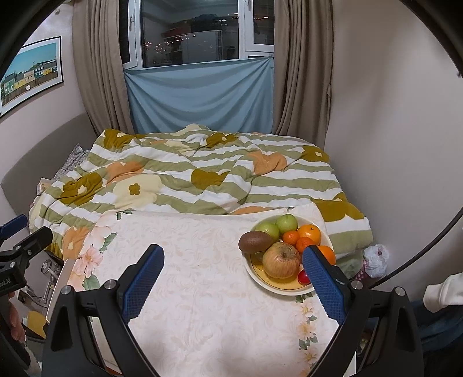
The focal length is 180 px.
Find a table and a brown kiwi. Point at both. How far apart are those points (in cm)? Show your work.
Table: pixel (202, 304), depth ≈ 28.9 cm
Brown kiwi: pixel (255, 242), depth ≈ 31.0 cm
Offset across the image ≈ 15.4 cm
Depth offset = 31.0 - 28.9 = 2.1 cm
Total distance = sqrt(offset across the image^2 + depth offset^2) = sqrt(15.4^2 + 2.1^2) = 15.5 cm
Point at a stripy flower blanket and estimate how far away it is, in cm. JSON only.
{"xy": [188, 180], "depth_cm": 82.2}
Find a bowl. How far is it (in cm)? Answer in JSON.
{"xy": [285, 288], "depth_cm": 30.0}
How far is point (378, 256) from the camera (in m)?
0.57
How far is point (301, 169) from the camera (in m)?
0.91
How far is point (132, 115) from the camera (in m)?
1.36
